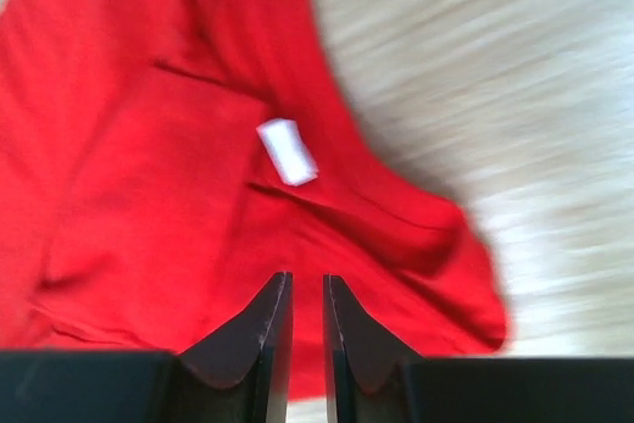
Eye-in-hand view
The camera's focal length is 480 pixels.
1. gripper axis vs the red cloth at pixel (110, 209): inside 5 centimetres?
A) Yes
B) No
B
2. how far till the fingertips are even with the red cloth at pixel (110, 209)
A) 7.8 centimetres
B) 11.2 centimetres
A
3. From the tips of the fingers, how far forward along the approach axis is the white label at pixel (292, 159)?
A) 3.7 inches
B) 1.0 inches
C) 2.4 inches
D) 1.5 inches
C
